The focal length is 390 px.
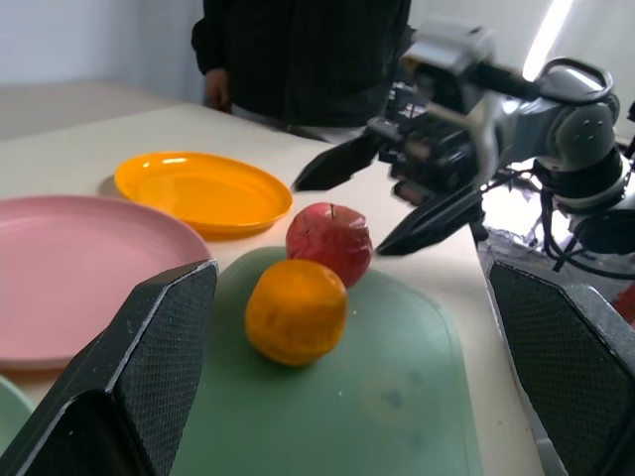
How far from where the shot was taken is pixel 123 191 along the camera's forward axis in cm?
38.7

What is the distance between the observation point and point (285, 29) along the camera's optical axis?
2.787 feet

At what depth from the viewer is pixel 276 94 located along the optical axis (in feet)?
2.95

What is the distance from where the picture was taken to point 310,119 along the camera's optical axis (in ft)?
2.93

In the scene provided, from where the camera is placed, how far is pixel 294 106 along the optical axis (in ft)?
2.91

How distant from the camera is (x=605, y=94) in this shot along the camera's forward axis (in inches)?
11.12

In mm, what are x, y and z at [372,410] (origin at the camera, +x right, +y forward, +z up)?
(35, 249, -108)

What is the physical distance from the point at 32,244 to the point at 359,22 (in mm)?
780

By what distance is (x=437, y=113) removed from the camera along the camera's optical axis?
0.825 feet

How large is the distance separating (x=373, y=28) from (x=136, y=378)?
93.7 centimetres

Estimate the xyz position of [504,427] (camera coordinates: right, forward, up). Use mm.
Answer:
(127, 265, -128)

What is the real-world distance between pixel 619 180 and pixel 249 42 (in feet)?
2.56

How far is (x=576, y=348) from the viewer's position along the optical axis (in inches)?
2.68

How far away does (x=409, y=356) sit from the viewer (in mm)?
301

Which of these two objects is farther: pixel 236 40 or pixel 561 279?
pixel 236 40

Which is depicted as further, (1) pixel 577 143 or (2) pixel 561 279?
(1) pixel 577 143

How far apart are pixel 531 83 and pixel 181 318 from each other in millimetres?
213

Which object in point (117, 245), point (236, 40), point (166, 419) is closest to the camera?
point (166, 419)

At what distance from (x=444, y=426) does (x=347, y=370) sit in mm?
71

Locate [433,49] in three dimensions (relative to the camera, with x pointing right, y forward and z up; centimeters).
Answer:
(6.5, 21.9, 10.8)

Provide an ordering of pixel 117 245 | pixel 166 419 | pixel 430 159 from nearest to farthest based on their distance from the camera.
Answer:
pixel 166 419 < pixel 430 159 < pixel 117 245

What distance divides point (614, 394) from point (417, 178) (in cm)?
21.9

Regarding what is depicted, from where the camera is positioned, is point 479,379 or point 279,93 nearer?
point 479,379
